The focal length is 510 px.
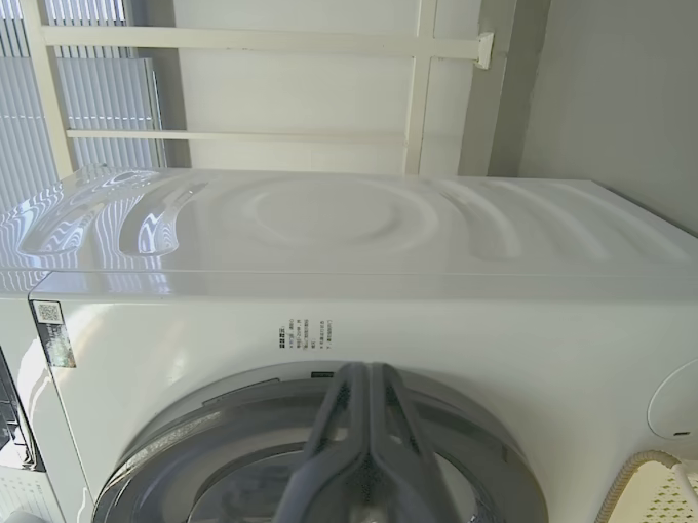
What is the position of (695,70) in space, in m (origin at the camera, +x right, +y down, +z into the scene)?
(0.436, -0.241, 0.630)

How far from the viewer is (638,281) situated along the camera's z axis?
0.457 m

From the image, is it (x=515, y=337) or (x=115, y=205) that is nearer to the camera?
(x=515, y=337)

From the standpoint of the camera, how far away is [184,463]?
43.7 cm

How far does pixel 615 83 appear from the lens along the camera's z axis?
0.817 m

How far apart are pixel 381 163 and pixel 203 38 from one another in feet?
1.615

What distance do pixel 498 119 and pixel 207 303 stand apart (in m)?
0.916

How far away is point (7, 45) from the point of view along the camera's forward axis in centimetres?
119.2

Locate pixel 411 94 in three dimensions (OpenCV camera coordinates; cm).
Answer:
(14.5, -38.1, 117.7)

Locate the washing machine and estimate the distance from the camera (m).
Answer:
[416,326], 0.428 m

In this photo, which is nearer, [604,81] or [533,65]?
[604,81]

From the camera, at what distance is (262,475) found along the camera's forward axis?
478mm

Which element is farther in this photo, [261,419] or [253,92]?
[253,92]

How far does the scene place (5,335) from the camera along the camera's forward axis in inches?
16.35

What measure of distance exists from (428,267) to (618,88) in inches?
22.08

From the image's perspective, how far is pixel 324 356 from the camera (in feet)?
1.431

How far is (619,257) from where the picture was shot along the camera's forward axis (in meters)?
0.502

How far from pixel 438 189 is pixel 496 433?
371 millimetres
